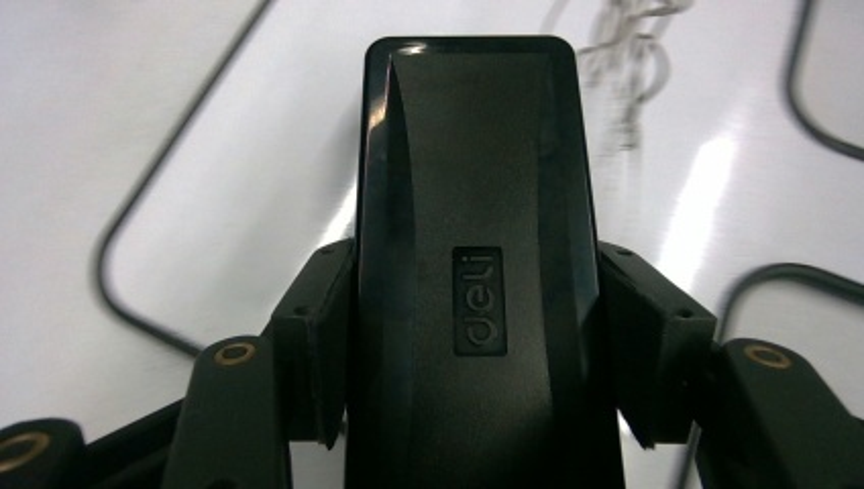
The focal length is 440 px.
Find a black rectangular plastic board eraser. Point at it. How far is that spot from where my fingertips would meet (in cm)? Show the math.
Where the fingertips would meet: pixel (469, 274), depth ~ 11.4 cm
Black rectangular plastic board eraser: pixel (481, 406), depth ~ 7.2 cm
Ahead = object depth - fingertip depth = 7.2 - 11.4 = -4.2 cm
Right of the fingertips ~ -0.2 cm
Down from the fingertips ~ 1.9 cm
Total distance = sqrt(ahead**2 + right**2 + down**2) = sqrt((-4.2)**2 + (-0.2)**2 + 1.9**2) = 4.6 cm
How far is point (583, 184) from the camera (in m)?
0.084
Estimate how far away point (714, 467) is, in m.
0.061
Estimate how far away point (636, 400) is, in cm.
6.9
